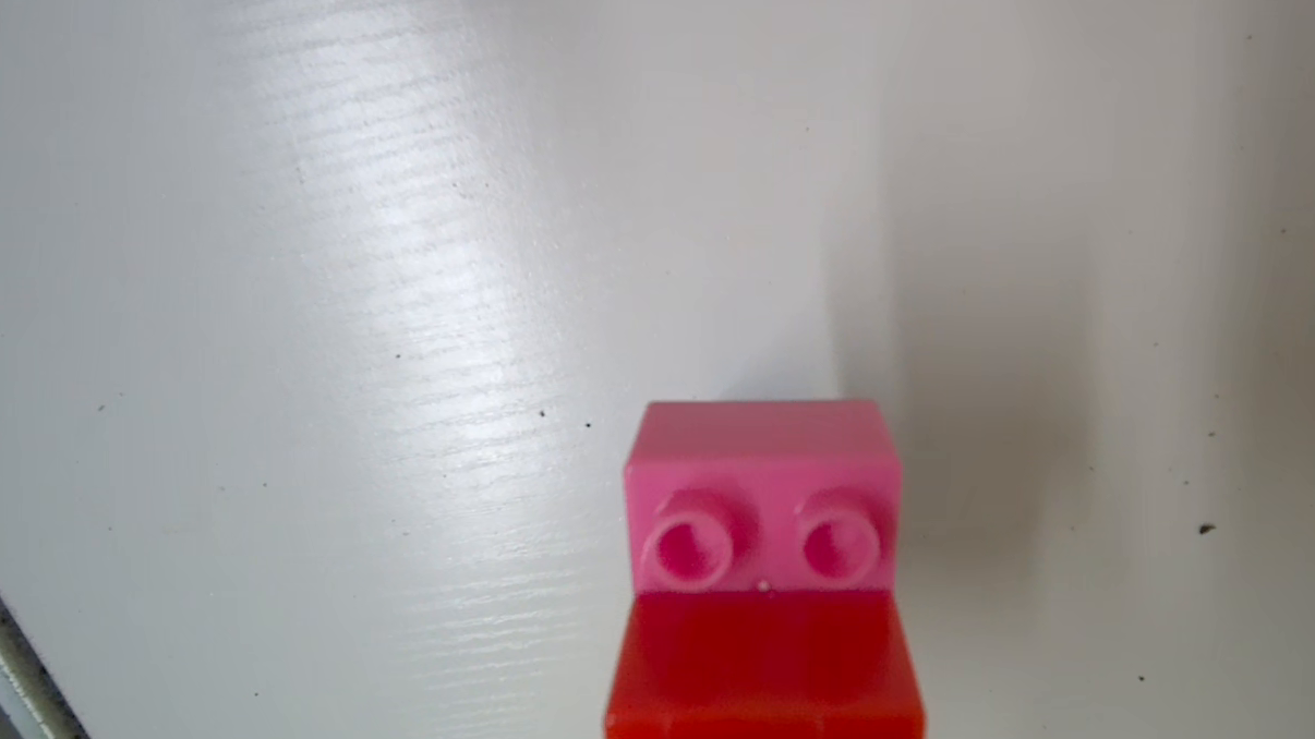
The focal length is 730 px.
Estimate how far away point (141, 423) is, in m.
0.179
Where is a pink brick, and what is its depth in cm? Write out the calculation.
Position in the image: (762, 485)
Endpoints: (627, 498), (900, 494)
Apparent span = √((900 − 627)² + (498 − 494)²) = 273 px
Actual span ≈ 3.2 cm
Distance from the camera = focal length × actual span ÷ apparent span = 730 × 3.2 ÷ 273 = 8.6 cm
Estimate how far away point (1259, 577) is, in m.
0.204
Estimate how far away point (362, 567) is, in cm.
19.6
